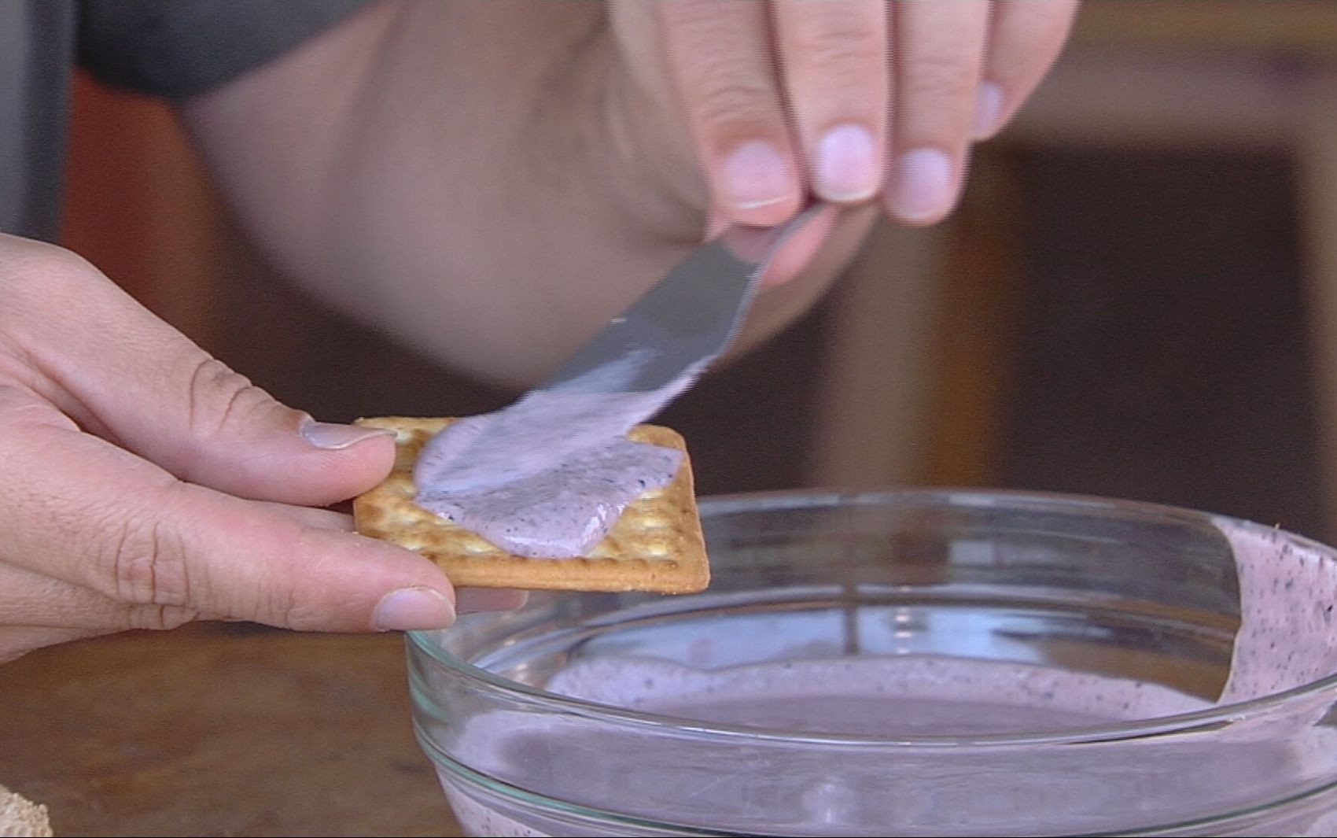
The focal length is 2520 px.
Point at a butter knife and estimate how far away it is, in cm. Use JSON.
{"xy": [678, 318], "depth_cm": 48.3}
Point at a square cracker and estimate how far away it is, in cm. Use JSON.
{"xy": [607, 566], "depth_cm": 43.3}
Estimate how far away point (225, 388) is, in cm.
43.9
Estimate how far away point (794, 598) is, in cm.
52.5
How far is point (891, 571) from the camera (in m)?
0.53
